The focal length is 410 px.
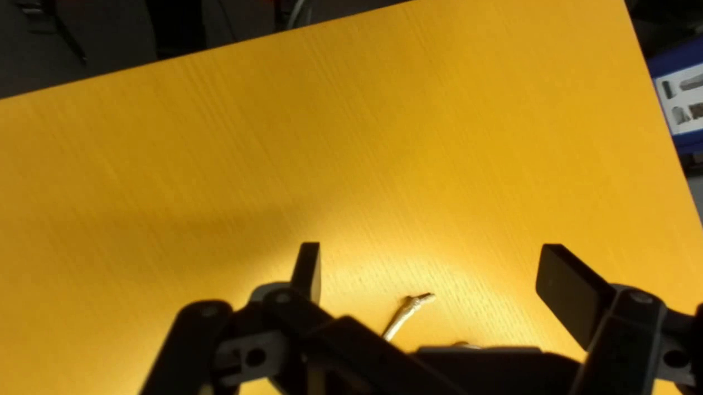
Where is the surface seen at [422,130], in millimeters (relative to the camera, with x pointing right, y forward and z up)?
(67, 388, 63)

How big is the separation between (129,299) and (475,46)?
1.262 feet

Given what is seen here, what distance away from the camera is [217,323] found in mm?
102

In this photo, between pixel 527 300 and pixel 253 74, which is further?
pixel 527 300

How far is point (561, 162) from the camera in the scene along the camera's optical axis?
1.419ft

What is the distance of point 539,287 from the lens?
0.527ft

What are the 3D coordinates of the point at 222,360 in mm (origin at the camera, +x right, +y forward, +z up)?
(-31, 97, -39)

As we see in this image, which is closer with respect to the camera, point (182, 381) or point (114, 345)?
point (182, 381)

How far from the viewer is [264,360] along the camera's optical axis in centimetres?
11.4

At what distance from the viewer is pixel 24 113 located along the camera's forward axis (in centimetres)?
29.5

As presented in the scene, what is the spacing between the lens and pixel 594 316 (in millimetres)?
125

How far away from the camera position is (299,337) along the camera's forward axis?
0.10 m

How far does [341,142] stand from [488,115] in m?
0.16

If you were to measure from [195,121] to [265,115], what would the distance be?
5.6 cm

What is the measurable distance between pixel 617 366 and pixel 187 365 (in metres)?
0.09

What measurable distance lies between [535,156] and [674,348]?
13.35 inches

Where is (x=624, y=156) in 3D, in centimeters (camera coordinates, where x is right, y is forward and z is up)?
(30.6, 45.8, 4.6)

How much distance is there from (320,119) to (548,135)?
0.803 feet

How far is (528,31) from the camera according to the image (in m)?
0.44

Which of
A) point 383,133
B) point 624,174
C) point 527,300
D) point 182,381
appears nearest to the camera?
point 182,381

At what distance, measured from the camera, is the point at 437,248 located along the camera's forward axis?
382mm

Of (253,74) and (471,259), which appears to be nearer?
(253,74)

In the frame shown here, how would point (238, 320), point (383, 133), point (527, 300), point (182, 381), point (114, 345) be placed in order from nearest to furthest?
point (182, 381)
point (238, 320)
point (114, 345)
point (383, 133)
point (527, 300)
